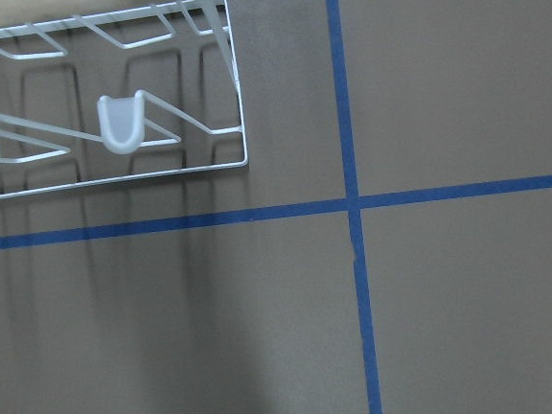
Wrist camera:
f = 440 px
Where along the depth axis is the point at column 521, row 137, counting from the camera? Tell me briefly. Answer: Roughly 0.352 meters from the viewpoint.
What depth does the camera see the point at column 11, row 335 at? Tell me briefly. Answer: I'd estimate 0.354 meters.
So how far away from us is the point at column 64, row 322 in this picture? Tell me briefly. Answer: Close to 0.354 meters.
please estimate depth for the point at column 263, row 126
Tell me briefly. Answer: Looks like 0.351 meters.
